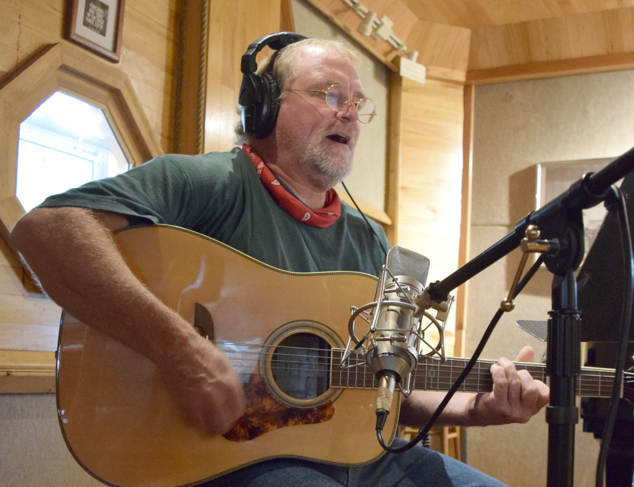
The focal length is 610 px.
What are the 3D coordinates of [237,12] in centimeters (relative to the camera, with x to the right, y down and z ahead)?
(-33, -97, 254)

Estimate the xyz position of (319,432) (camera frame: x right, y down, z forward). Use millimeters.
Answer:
(6, 410, 1318)

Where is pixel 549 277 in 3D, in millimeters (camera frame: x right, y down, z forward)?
(1488, 221, 3861)

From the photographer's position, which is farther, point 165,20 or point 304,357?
point 165,20

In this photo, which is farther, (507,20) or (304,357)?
(507,20)

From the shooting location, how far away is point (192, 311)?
4.16 ft

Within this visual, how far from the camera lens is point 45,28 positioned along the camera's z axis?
193cm

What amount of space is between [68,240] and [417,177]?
3.00 m

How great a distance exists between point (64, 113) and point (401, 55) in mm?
2454

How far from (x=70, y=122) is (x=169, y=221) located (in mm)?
909

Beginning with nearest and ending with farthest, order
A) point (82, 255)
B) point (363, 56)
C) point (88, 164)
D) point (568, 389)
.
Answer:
point (568, 389) < point (82, 255) < point (88, 164) < point (363, 56)

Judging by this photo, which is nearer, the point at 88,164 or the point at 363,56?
the point at 88,164

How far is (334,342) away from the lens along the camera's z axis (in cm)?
138

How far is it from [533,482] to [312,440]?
290 centimetres

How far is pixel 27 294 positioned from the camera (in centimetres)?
184

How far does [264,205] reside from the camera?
1547 millimetres

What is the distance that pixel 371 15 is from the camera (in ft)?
11.7

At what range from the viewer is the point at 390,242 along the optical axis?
375 centimetres

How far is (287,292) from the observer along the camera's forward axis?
1376mm

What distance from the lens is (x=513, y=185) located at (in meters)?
4.05

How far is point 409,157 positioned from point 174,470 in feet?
9.92

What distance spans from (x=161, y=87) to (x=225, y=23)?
378 millimetres

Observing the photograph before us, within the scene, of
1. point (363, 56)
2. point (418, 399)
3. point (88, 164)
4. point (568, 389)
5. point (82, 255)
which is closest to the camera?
point (568, 389)
